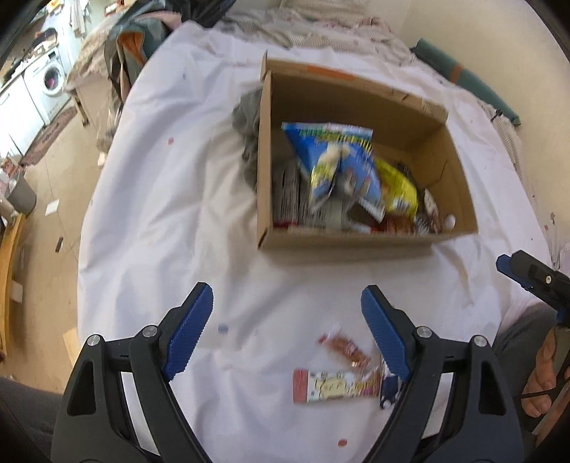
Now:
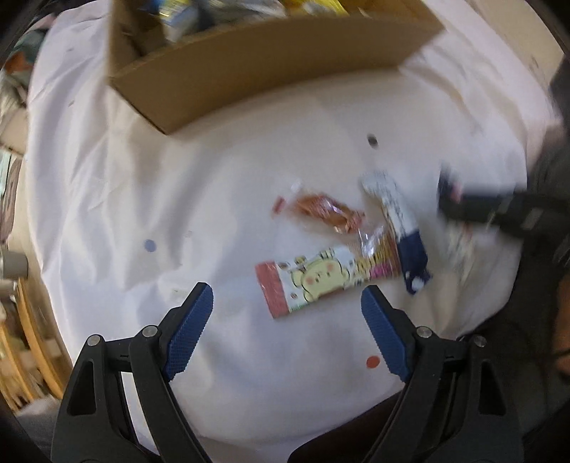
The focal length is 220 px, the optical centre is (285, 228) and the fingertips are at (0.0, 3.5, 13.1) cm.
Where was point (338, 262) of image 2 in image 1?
[345, 381]
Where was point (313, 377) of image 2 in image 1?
[304, 442]
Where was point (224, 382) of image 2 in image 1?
[247, 431]
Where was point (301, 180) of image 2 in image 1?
[340, 325]
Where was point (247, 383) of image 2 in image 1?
[262, 435]
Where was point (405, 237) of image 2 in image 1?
[389, 377]
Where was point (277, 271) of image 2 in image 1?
[308, 377]
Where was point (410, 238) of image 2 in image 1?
[391, 378]
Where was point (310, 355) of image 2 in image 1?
[308, 429]
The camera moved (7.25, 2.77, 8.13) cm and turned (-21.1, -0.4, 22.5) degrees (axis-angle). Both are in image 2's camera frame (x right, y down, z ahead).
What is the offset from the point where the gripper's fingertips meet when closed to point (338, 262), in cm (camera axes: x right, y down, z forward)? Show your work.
In image 1: (345, 381)
Lens distortion: too large to triangulate
Depth by eye ≈ 14.5 cm
Right of the camera = (x − centre x) × depth / focal length = (338 − 285) × 14.5 / 220 = 3.5 cm
Down from the camera = (y − centre y) × depth / focal length = (262 − 228) × 14.5 / 220 = 2.2 cm
From the fingertips = (right, down, depth) − fingertips = (3.5, 2.2, 14.5) − (0.0, 3.5, 13.1) = (3.5, -1.3, 1.4) cm
Is that point where the fingertips would close? no
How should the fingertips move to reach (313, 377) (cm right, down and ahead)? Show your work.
In image 1: (304, 442)
Lens distortion: too large to triangulate
Depth by eye ≈ 13.0 cm
Right of the camera ≈ 2.0 cm
Down from the camera ≈ 10.6 cm
From the fingertips = (right, down, depth) − fingertips = (2.0, 10.6, 13.0) − (0.0, 3.5, 13.1) = (2.0, 7.1, -0.1) cm
Is that point where the fingertips would close? no
